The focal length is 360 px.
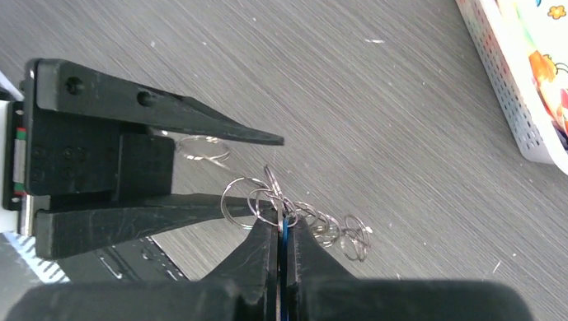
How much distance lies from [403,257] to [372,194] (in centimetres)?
8.1

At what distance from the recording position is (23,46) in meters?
0.492

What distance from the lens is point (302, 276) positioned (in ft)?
0.267

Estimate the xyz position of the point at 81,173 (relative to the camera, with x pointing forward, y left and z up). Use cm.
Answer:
(17.6, 10.0, -0.6)

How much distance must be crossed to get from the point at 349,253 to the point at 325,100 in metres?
0.189

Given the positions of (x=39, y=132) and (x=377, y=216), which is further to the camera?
(x=377, y=216)

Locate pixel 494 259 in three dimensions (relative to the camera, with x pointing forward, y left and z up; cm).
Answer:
(39.9, -24.3, -11.5)

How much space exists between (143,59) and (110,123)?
322 mm

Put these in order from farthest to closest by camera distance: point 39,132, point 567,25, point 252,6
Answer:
point 252,6 → point 567,25 → point 39,132

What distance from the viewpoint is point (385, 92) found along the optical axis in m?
0.448

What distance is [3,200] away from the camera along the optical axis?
163 millimetres

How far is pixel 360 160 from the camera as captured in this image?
433mm

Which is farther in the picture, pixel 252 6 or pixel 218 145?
pixel 252 6

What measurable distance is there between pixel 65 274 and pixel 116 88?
0.355 m

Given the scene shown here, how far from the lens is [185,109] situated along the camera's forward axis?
19.1 centimetres

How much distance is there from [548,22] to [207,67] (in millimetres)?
394

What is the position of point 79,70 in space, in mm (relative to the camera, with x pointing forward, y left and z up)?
(159, 89, 39)

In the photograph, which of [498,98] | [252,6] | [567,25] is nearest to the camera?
[567,25]

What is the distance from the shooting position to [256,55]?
0.469 meters

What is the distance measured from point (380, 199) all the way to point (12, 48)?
525mm

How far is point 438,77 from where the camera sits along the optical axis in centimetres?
44.8

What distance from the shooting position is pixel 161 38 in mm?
482

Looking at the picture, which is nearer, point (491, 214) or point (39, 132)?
point (39, 132)
